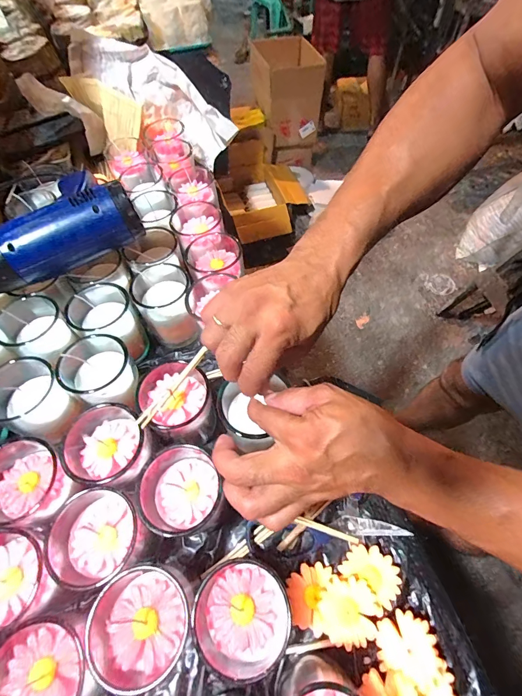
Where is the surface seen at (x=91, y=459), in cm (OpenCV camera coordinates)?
(-15.8, 10.4, 31.7)

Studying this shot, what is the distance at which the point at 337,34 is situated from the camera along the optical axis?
1736 mm

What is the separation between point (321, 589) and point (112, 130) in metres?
0.73

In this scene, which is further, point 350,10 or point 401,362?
point 350,10

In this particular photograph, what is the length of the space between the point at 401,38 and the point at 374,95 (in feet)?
1.04

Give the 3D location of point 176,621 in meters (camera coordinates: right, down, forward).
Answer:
(-0.063, 0.206, 0.256)

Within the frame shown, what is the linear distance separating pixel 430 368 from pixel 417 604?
105.2 cm

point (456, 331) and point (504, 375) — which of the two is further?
point (456, 331)

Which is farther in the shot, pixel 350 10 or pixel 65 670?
pixel 350 10

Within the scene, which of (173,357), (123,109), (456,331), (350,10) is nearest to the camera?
(173,357)

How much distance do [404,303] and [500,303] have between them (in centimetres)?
32.2

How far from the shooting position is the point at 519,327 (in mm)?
515

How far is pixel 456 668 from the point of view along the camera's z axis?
291mm

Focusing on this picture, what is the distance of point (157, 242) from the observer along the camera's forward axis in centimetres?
48.8

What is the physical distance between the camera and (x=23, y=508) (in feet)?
0.98

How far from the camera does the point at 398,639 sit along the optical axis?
11.35 inches

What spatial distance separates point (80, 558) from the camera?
27.9 cm

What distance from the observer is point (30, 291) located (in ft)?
1.34

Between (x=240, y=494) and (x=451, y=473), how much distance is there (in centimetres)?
15.0

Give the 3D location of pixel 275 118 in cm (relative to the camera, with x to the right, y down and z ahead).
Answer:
(6.6, -101.5, 150.7)

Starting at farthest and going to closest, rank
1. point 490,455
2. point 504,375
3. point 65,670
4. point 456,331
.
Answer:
1. point 456,331
2. point 490,455
3. point 504,375
4. point 65,670

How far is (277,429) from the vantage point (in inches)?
10.15
